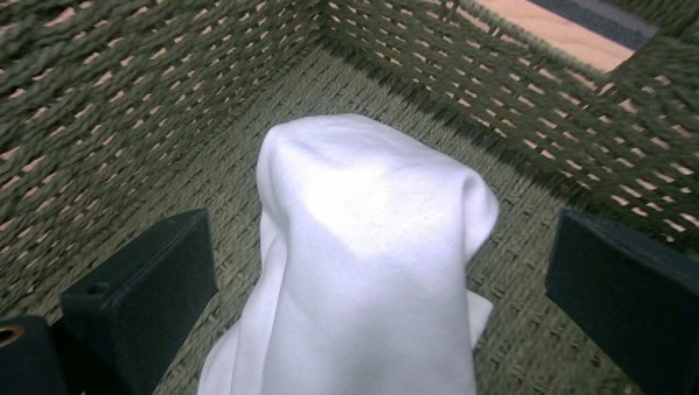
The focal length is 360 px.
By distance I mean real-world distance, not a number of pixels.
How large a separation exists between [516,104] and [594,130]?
4.0 centimetres

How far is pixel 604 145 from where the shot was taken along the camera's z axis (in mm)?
179

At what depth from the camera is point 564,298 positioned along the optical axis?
0.08 meters

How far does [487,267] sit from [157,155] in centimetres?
18.8

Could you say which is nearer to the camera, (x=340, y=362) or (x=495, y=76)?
(x=340, y=362)

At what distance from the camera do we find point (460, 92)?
0.22 metres

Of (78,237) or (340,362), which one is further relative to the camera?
(78,237)

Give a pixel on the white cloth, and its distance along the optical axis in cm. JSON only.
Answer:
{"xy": [371, 214], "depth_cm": 12.2}

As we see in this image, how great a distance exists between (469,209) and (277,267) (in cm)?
7.5

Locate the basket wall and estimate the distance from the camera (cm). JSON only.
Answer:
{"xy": [511, 99], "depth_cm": 19.6}

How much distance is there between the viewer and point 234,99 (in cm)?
22.0

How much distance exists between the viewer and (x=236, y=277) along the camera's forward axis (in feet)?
0.61

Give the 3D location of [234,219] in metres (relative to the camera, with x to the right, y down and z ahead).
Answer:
(-0.064, 0.013, 0.200)

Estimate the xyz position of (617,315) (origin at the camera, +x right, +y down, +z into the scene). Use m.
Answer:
(0.053, 0.024, 0.071)

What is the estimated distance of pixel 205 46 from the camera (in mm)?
178

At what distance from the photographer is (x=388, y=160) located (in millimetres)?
135

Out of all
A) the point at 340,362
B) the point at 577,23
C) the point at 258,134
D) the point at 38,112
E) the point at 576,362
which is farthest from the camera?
the point at 577,23

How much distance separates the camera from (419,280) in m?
0.12

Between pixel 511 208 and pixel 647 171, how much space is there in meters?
0.06
